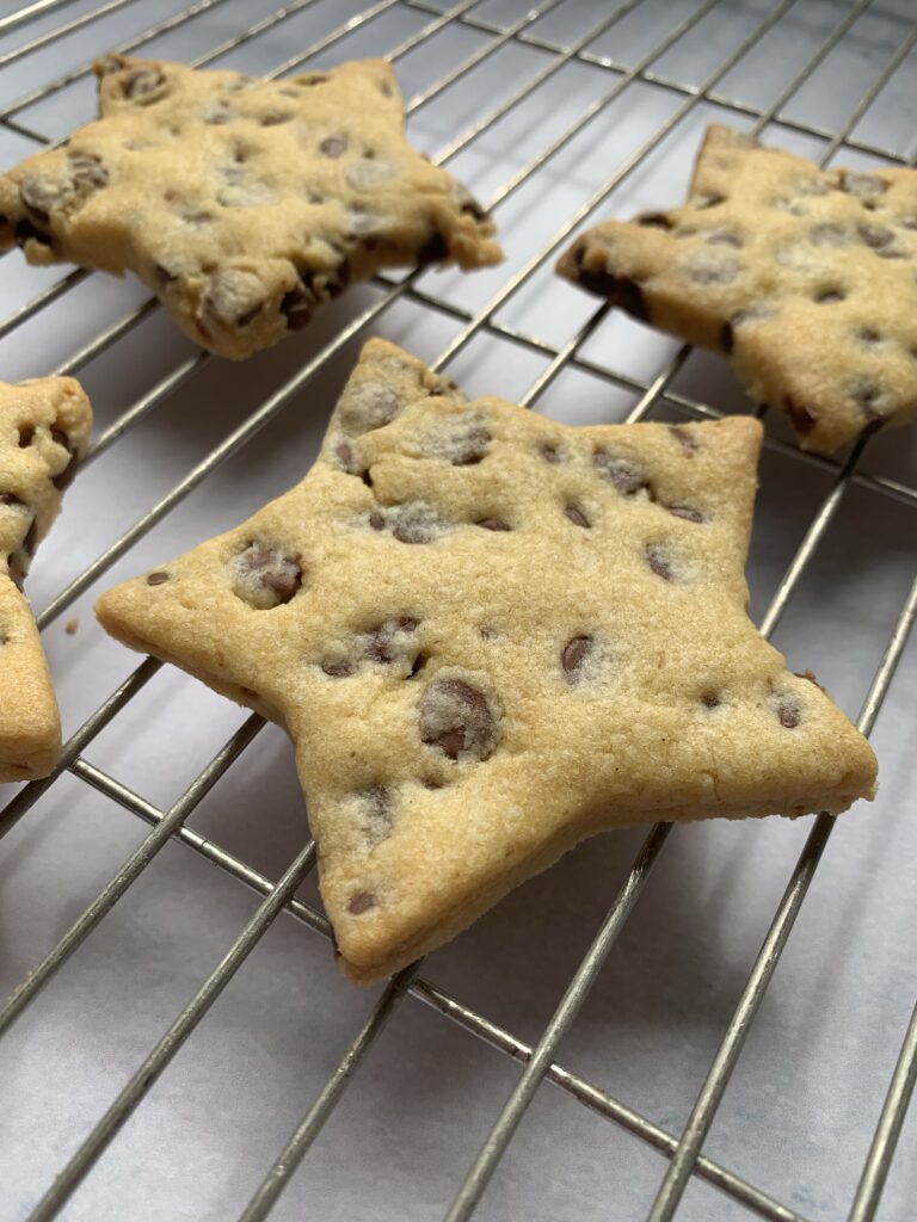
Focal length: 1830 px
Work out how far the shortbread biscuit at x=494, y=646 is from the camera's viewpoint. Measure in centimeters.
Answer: Somewhere near 19.2 centimeters.
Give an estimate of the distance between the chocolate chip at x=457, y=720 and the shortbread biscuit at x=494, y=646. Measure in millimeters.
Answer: About 10 millimeters.
